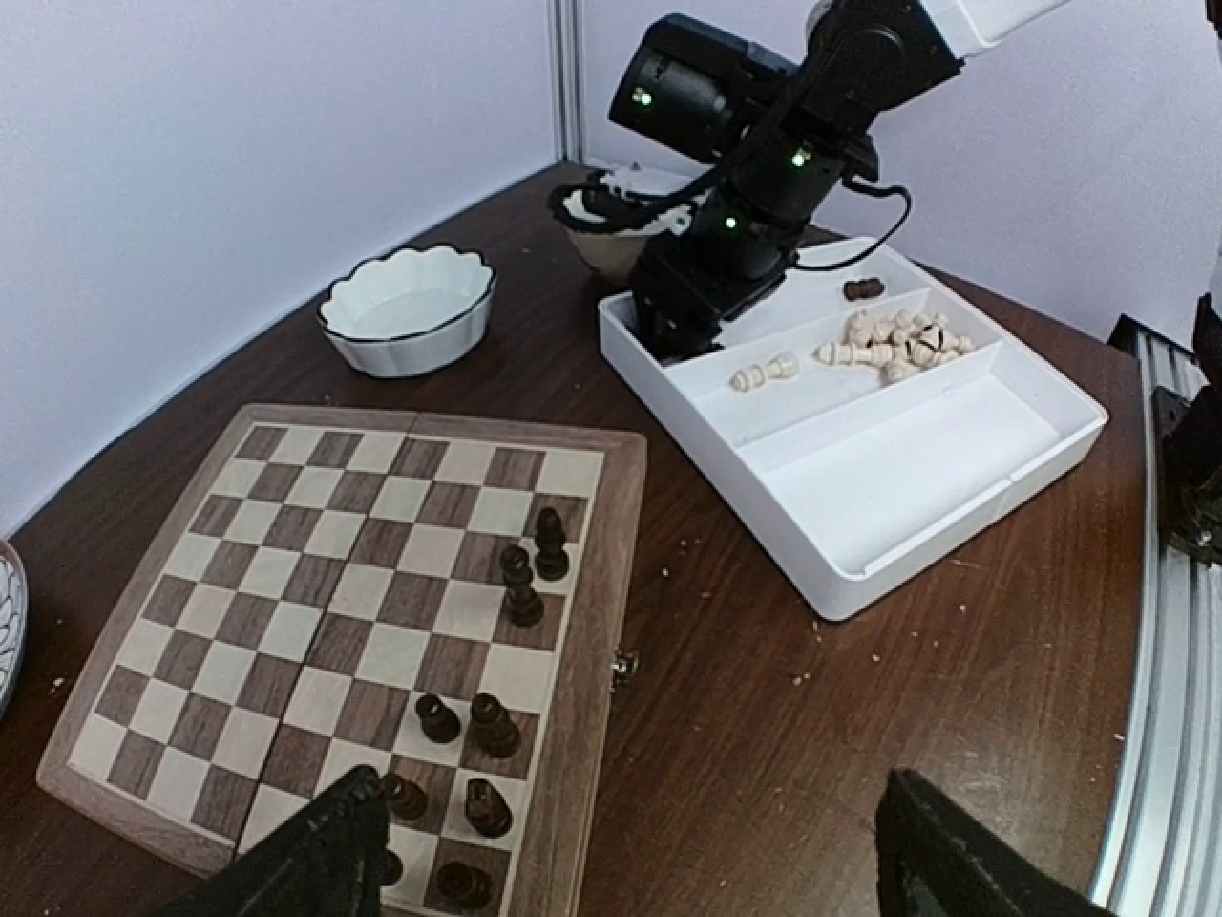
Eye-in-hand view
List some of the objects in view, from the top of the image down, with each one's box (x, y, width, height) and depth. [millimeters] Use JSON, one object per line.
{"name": "white scalloped bowl", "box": [319, 246, 177, 132], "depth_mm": 498}
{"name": "white divided tray", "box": [600, 248, 507, 373], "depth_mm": 374}
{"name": "dark brown chess piece", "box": [842, 279, 44, 23], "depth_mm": 511}
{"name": "wooden chessboard", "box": [38, 405, 607, 510], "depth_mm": 296}
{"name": "dark brown chess piece", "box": [535, 506, 36, 77], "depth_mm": 305}
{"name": "dark brown chess piece", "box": [500, 544, 44, 83], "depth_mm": 282}
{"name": "dark brown chess piece", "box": [470, 693, 51, 65], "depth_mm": 238}
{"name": "dark brown chess piece", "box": [416, 693, 46, 52], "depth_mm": 244}
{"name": "dark brown chess piece", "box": [464, 778, 50, 61], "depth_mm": 210}
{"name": "dark brown chess piece", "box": [435, 862, 58, 47], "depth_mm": 203}

